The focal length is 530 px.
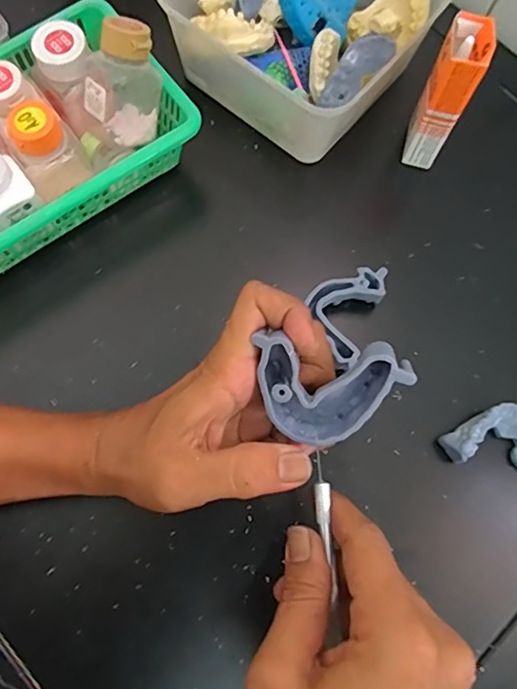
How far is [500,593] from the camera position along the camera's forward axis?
33.2 cm

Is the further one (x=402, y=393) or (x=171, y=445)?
(x=402, y=393)

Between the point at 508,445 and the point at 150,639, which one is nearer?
the point at 150,639

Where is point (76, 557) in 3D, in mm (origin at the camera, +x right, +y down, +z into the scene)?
(-113, 132, 319)

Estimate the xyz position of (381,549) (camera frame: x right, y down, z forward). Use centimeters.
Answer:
(5.4, 9.0, 23.0)

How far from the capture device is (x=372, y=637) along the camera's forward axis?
202 millimetres

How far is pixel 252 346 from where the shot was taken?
0.263m

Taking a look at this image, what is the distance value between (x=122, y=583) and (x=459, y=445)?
228mm

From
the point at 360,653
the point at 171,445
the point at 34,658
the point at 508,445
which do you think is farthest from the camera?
the point at 508,445

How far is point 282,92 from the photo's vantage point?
0.367 m

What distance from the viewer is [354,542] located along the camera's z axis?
23.6 centimetres

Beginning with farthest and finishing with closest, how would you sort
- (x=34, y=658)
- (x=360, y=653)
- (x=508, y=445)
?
(x=508, y=445) → (x=34, y=658) → (x=360, y=653)

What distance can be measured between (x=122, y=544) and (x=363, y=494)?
0.515 feet

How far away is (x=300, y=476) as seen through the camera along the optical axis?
0.248 metres

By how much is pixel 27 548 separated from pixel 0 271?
18.7 cm

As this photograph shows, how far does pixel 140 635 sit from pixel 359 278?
26.5 cm

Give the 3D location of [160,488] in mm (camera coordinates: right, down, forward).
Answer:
(-46, 67, 242)

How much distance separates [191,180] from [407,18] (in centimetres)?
19.7

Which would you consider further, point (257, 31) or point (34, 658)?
point (257, 31)

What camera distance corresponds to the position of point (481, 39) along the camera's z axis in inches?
13.17

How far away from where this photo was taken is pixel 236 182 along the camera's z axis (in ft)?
1.355

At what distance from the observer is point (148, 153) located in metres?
0.339

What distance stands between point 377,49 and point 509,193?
150 mm
